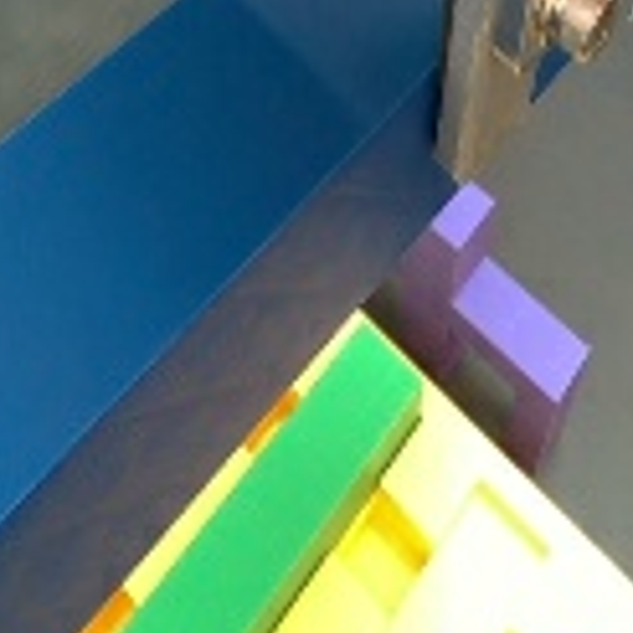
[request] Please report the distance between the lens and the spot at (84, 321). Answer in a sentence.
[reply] The estimated depth of the spot at (84, 321) from the camera is 11.7 cm.
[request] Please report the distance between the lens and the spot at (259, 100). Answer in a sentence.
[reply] The estimated depth of the spot at (259, 100) from the camera is 13.5 cm.
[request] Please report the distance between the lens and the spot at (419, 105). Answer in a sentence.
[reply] The estimated depth of the spot at (419, 105) from the camera is 14.0 cm.
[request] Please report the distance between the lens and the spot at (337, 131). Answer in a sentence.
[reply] The estimated depth of the spot at (337, 131) from the camera is 13.2 cm.
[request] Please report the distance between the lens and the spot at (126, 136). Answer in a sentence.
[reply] The estimated depth of the spot at (126, 136) from the camera is 13.1 cm.
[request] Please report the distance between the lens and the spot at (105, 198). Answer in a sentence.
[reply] The estimated depth of the spot at (105, 198) from the camera is 12.6 cm.
